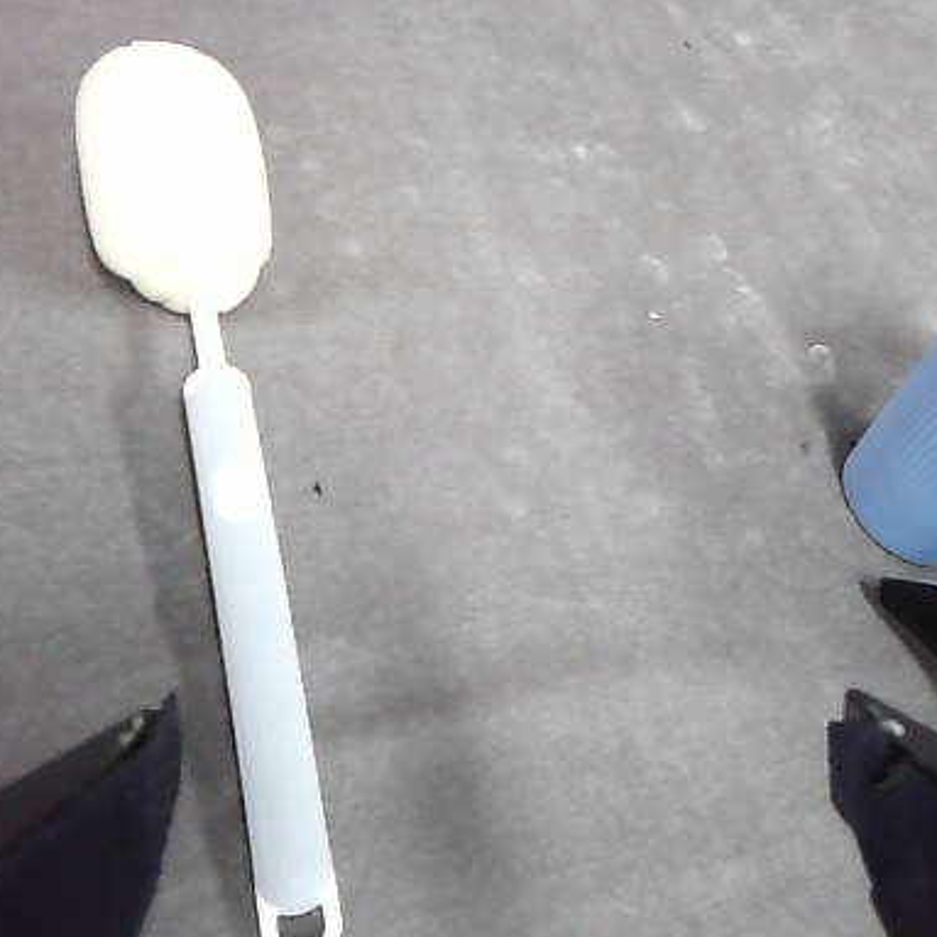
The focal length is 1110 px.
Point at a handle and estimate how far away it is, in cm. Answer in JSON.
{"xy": [282, 801], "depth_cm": 27.0}
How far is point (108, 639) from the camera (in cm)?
28.9
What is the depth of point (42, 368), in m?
0.326
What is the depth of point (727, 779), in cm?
33.1
